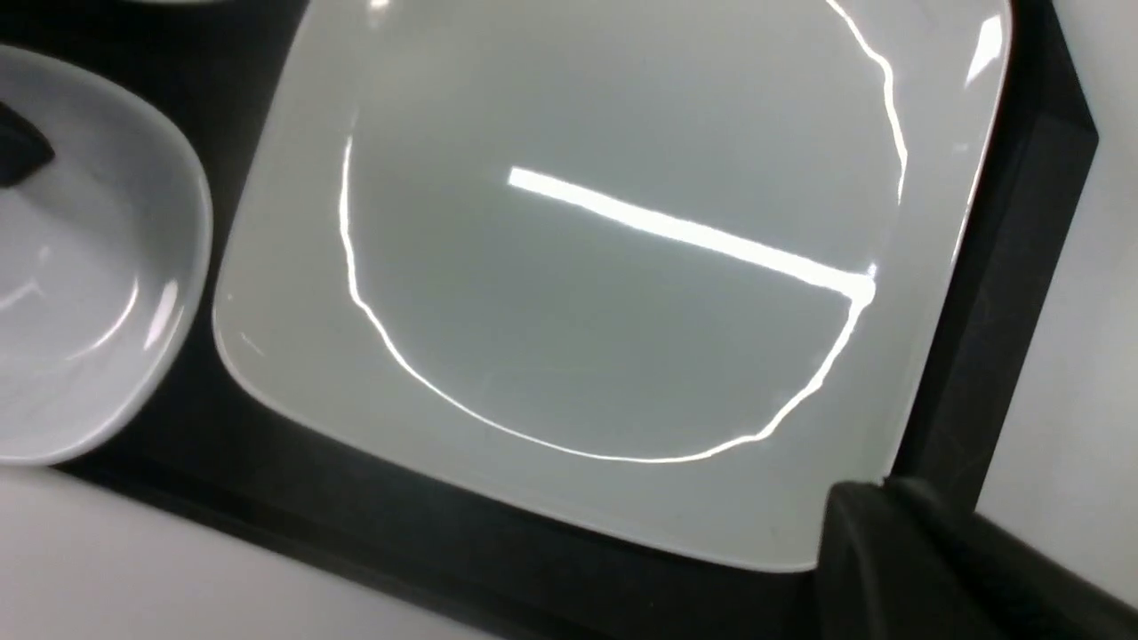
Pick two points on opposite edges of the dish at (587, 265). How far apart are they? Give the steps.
Actual size ~ 25.9 cm
Opposite edges: (269, 117), (940, 305)
Size in pixels = sqrt((940 - 269)**2 + (305 - 117)**2) = 697 px
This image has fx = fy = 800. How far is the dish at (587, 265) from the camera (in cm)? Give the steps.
Distance = focal length * actual size / size in pixels = 800 * 25.9 / 697 = 29.7 cm
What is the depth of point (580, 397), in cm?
29.7
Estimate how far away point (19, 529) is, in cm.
27.5
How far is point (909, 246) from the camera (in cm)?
31.2
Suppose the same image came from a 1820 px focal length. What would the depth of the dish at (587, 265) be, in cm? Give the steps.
Distance = focal length * actual size / size in pixels = 1820 * 25.9 / 697 = 67.6 cm
